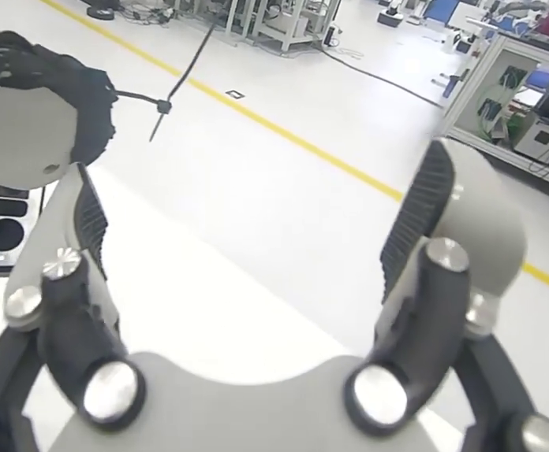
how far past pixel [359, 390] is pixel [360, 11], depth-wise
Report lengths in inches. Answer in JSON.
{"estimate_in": 214.5}

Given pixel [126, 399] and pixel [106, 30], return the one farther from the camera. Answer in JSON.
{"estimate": "pixel [106, 30]"}

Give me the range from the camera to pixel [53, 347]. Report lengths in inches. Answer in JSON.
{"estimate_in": 2.7}

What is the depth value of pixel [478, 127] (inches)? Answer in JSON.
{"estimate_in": 113.0}

